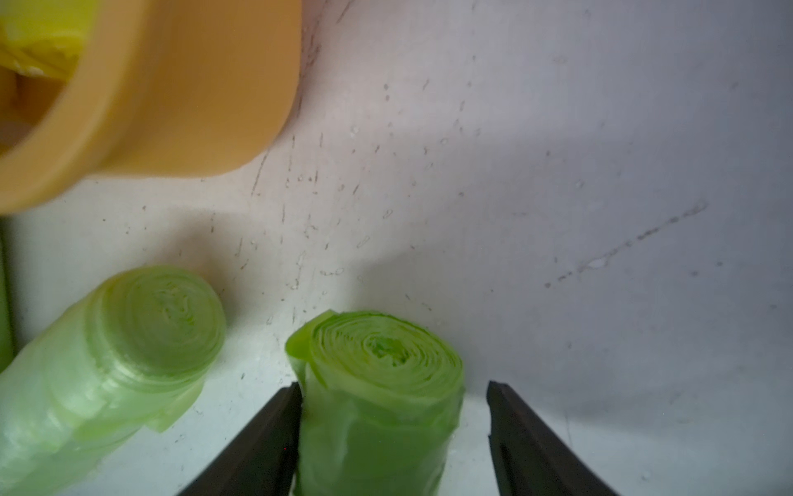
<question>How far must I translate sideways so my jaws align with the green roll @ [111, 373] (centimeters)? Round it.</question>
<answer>left 9 centimeters</answer>
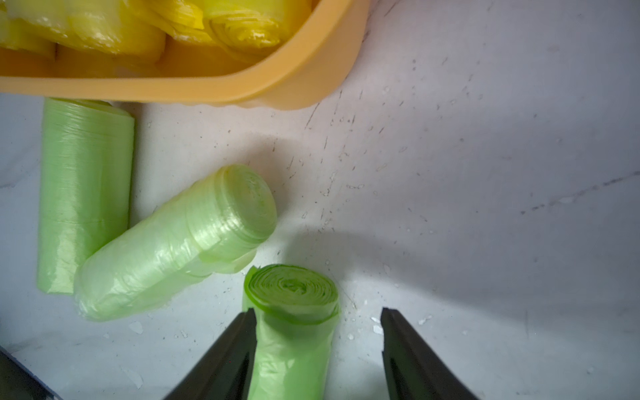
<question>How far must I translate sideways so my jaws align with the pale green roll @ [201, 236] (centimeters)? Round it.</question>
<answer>left 6 centimeters</answer>
